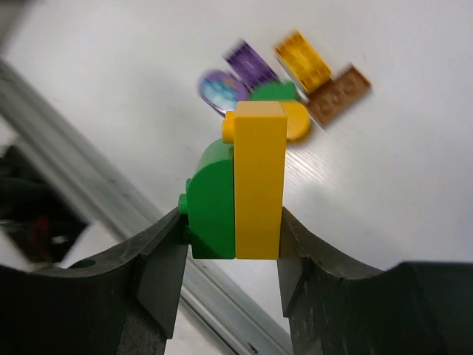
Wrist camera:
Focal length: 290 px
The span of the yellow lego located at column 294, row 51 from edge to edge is 3.1 cm.
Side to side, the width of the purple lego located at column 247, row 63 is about 3.1 cm.
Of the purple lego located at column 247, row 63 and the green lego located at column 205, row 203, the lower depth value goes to the green lego.
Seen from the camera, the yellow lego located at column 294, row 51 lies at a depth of 30.0 cm.
